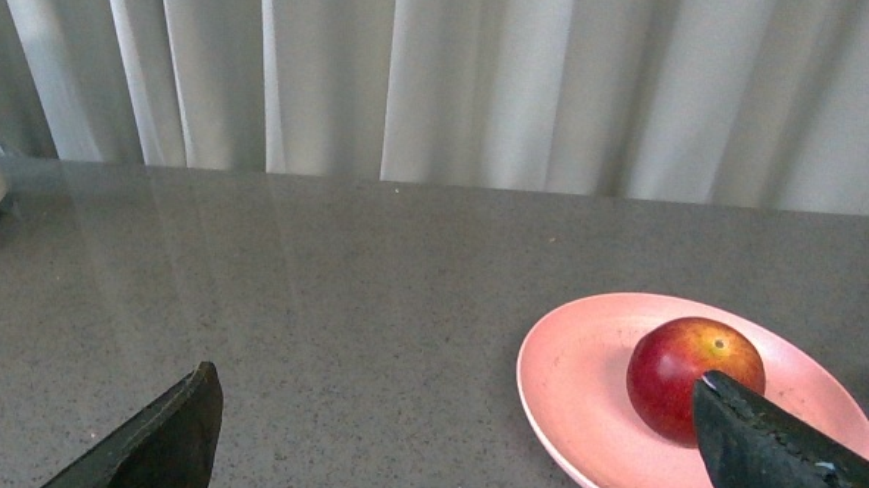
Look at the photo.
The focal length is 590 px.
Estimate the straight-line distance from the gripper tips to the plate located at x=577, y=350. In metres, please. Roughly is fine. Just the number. 0.39
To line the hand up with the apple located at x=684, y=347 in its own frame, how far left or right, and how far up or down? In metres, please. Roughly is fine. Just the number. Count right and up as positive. [0.17, -0.15]
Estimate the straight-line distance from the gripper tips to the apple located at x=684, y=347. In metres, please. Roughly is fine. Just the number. 0.31
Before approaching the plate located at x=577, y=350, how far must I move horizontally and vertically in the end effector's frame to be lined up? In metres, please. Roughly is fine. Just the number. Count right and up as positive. [0.13, -0.22]
